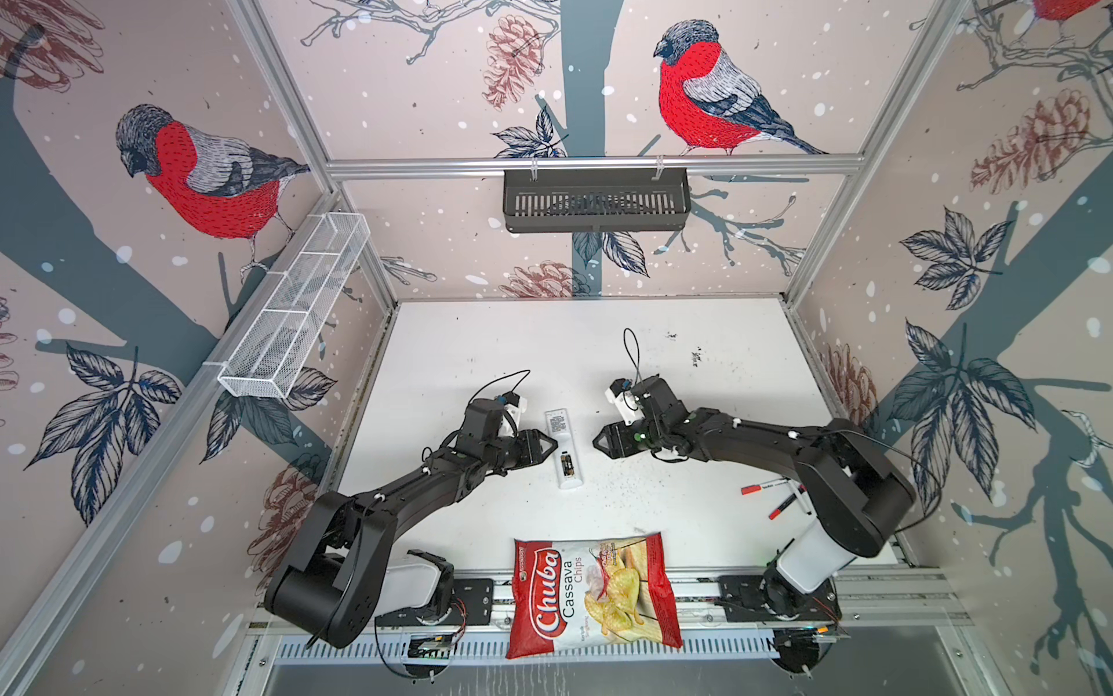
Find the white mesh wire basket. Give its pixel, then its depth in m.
(266, 361), 0.720 m
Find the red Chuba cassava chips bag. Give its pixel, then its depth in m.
(573, 594), 0.713 m
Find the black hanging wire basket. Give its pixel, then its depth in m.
(535, 204), 0.970 m
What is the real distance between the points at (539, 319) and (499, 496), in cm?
51.2
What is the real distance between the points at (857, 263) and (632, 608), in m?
0.892
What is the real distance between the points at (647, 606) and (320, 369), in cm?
84.3
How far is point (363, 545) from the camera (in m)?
0.433
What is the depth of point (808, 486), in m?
0.482
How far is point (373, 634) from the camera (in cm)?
70.2
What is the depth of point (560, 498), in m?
0.877
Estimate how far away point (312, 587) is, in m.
0.425
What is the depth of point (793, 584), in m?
0.629
